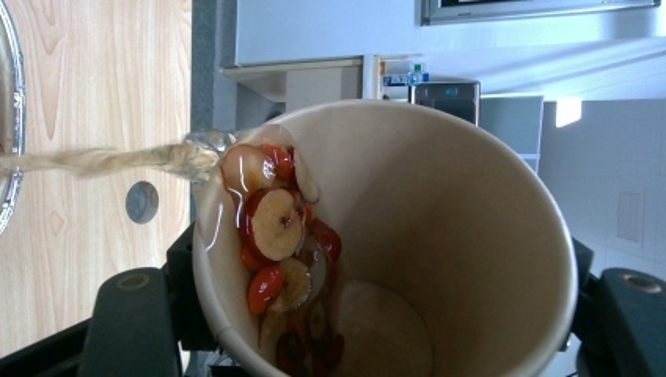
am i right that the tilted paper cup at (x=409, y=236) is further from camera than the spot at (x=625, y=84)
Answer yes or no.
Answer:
no
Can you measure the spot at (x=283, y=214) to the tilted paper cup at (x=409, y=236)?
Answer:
approximately 61 mm
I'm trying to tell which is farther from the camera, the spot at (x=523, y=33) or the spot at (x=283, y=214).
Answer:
the spot at (x=523, y=33)
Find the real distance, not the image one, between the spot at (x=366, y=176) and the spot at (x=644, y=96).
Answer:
approximately 2416 mm
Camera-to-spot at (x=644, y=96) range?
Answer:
approximately 1810 mm
